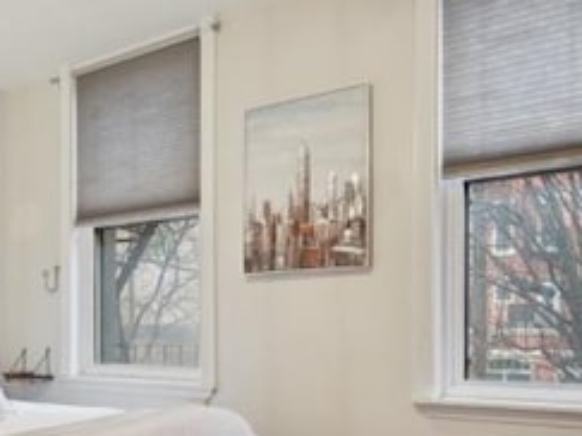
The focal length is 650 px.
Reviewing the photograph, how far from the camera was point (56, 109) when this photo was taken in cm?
385

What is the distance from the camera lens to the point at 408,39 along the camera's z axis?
3.01 meters

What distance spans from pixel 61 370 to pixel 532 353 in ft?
8.06

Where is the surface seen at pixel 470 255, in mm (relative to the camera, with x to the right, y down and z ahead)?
(710, 181, 2893)

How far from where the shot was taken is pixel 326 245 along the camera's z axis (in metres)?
3.00

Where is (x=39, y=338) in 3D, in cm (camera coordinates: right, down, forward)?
(-153, 73, 368)

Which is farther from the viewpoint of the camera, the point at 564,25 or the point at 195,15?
the point at 195,15

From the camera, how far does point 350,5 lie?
3.15 metres

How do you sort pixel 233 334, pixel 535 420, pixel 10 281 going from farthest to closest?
1. pixel 10 281
2. pixel 233 334
3. pixel 535 420

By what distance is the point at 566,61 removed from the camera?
9.02ft

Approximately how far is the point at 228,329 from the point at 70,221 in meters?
1.24

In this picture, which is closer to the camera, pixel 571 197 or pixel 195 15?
pixel 571 197

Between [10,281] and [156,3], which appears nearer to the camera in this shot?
[156,3]

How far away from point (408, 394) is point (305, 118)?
51.5 inches

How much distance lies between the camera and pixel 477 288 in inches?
113

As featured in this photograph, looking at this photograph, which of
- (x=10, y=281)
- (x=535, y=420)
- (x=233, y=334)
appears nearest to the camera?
(x=535, y=420)

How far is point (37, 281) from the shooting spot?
3.75m

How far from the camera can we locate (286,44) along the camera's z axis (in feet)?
10.7

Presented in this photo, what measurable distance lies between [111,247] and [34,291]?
573mm

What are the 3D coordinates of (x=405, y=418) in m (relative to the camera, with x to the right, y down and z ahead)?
(0.47, 0.85, 2.76)

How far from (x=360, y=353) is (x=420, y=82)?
114cm

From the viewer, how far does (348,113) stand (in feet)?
10.1

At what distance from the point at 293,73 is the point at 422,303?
122cm
